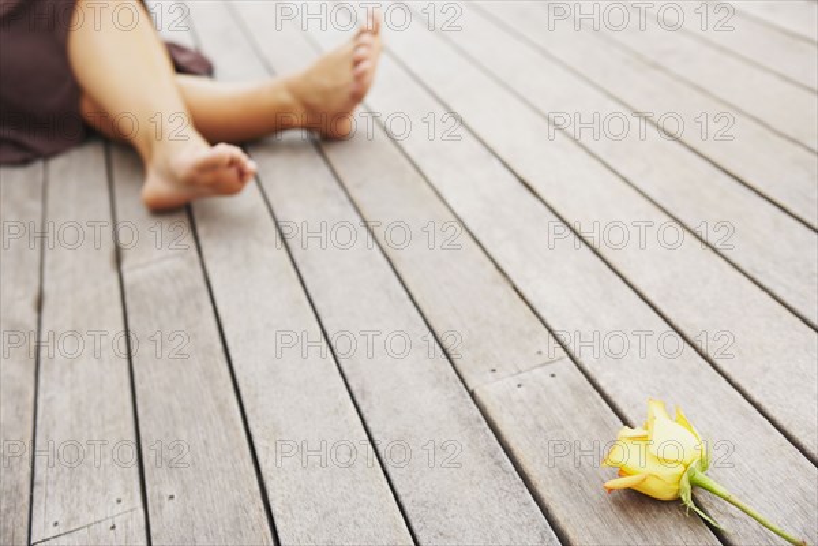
From the image, the width of the yellow rose at [656, 455] is estimated at 6.5 cm.
Along the camera's viewing axis, the yellow rose at [656, 455] is 68.9 cm out.
